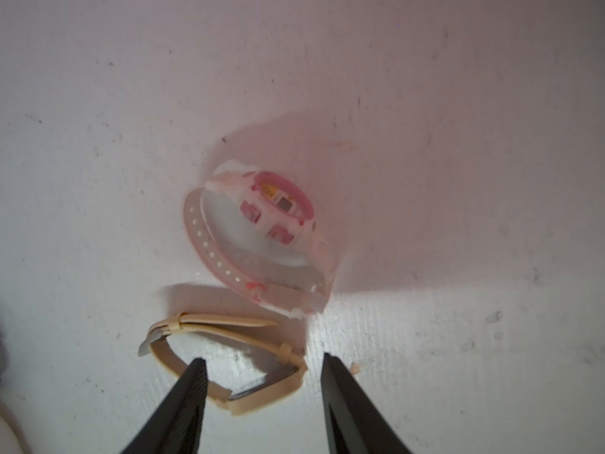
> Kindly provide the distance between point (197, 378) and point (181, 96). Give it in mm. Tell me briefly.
Roughly 105 mm in a straight line.
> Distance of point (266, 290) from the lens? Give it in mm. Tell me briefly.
118 mm or so.
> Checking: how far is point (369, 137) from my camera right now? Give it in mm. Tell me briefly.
I'd say 107 mm.
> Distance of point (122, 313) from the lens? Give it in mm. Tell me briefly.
Around 132 mm.
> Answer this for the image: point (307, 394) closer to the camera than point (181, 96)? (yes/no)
no
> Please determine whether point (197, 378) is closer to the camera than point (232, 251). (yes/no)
yes
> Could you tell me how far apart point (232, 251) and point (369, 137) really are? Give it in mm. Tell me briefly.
Looks like 77 mm.
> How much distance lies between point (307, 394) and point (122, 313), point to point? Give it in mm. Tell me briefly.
That's roughly 111 mm.
